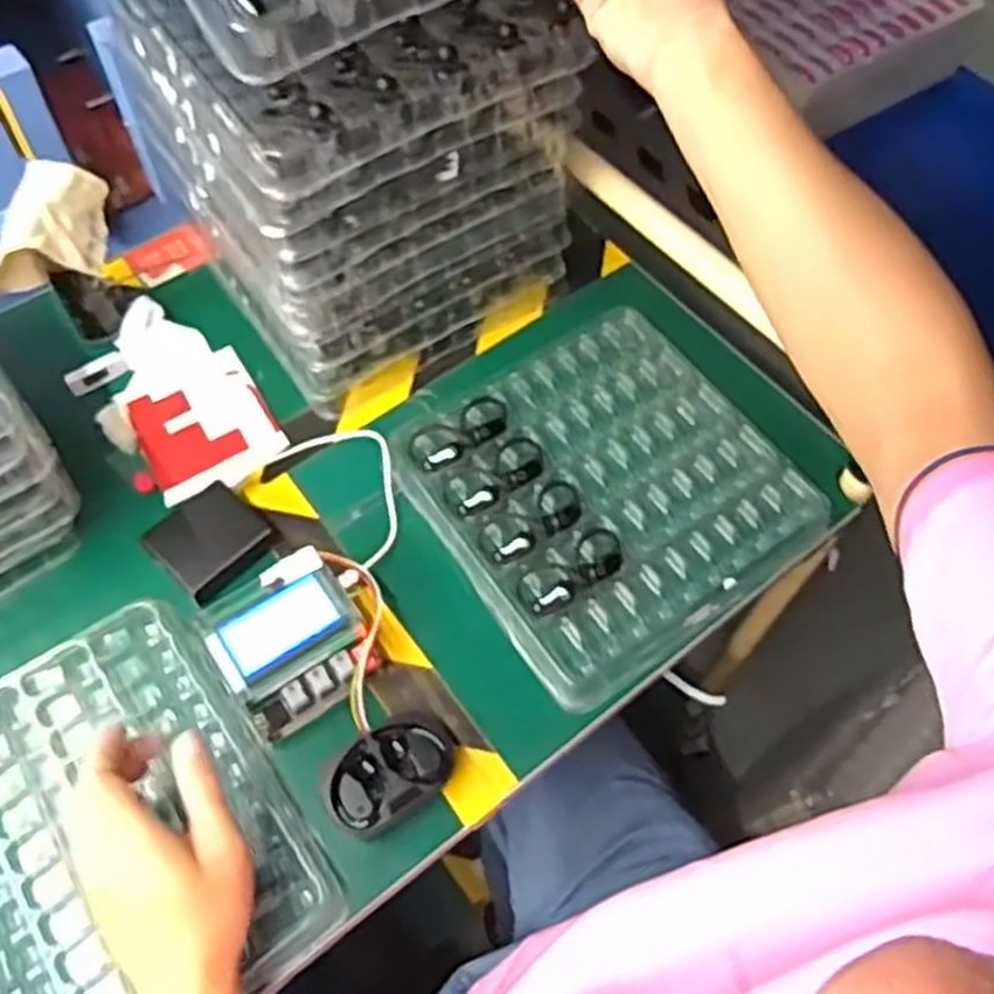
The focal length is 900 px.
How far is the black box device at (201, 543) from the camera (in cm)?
68.6
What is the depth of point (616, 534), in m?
0.696
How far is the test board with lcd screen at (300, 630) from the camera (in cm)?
63.0
